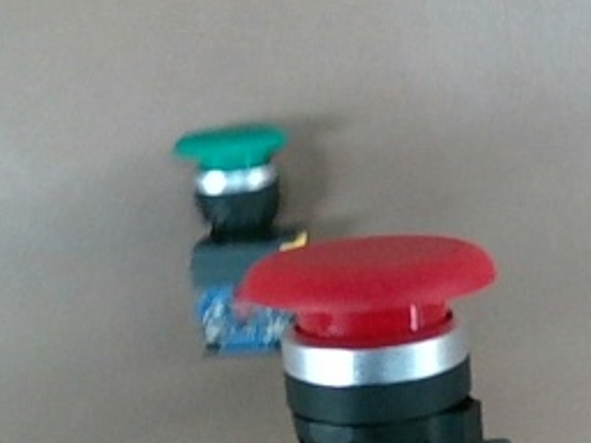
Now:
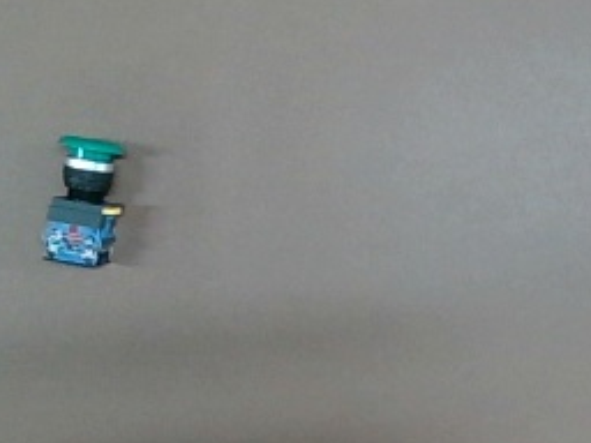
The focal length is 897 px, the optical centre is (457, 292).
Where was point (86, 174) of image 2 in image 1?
[235, 198]
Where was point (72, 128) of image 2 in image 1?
[195, 117]
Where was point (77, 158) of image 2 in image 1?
[213, 172]
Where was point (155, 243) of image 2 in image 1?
hidden
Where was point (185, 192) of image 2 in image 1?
[403, 181]
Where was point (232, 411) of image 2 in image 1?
out of view
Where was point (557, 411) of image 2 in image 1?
out of view
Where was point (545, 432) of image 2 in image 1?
out of view
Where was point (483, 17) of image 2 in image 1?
out of view
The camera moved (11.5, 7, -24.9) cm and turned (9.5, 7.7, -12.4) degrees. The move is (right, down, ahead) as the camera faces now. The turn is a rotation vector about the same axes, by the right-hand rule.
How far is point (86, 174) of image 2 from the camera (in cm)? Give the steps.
Same point in image 1: (235, 198)
Lens distortion: small
Corrected for the turn = (235, 198) rotated by (-9.5, -7.7, 12.4) degrees = (115, 285)
Shift in y = 285 - 174 = 111 px
Pixels from centre = 285 - 292 = -7 px
Depth = (focal length × move down - pixels from centre × move ahead) / shift = (897 × 7 - (-7) × (-24.9)) / 111 = (6279 - 174.3) / 111 = 6104.7 / 111 = 55.0 cm
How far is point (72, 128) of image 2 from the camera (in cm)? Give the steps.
Same point in image 1: (195, 117)
Lens distortion: small
Corrected for the turn = (195, 117) rotated by (-9.5, -7.7, 12.4) degrees = (96, 196)
Shift in y = 196 - 128 = 68 px
Pixels from centre = 196 - 292 = -96 px
Depth = (focal length × move down - pixels from centre × move ahead) / shift = (897 × 7 - (-96) × (-24.9)) / 68 = (6279 - 2390.4) / 68 = 3888.6 / 68 = 57.2 cm
